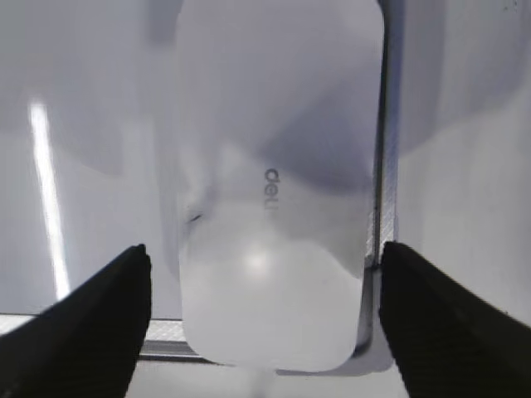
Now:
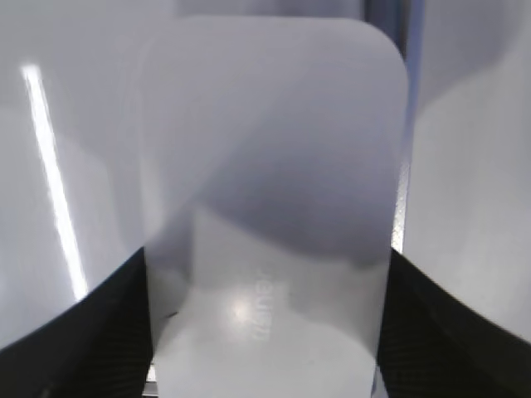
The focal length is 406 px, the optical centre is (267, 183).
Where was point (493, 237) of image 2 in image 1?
[483, 186]
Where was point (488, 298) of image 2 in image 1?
[480, 256]
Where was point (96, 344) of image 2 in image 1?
on the gripper
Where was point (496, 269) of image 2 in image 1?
[488, 223]
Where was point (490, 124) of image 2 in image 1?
[475, 62]
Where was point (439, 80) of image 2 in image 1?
[422, 15]
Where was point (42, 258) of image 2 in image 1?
[17, 206]
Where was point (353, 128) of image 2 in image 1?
out of view
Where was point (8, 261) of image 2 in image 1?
out of view
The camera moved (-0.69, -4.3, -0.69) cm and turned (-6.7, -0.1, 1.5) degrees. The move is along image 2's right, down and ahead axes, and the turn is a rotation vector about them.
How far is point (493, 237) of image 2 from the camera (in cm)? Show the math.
In image 1: (483, 186)
Lens distortion: small
Without the rotation = (483, 186) rotated by (6.7, 0.1, -1.5) degrees = (485, 133)
Shift in y = 133 − 237 = -104 px
Pixels from centre = 133 − 183 = -50 px
Depth = (focal length × move down − pixels from centre × move ahead) / shift = (406 × (-4.3) − (-50) × (-0.69)) / (-104) = (-1745.8 − 34.5) / (-104) = -1780.3 / (-104) = 17.1 cm
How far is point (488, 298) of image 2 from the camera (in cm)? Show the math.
In image 1: (480, 256)
Lens distortion: small
Without the rotation = (480, 256) rotated by (6.7, 0.1, -1.5) degrees = (479, 202)
Shift in y = 202 − 298 = -96 px
Pixels from centre = 202 − 183 = 19 px
Depth = (focal length × move down − pixels from centre × move ahead) / shift = (406 × (-4.3) − 19 × (-0.69)) / (-96) = (-1745.8 − (-13.11)) / (-96) = -1732.69 / (-96) = 18.0 cm
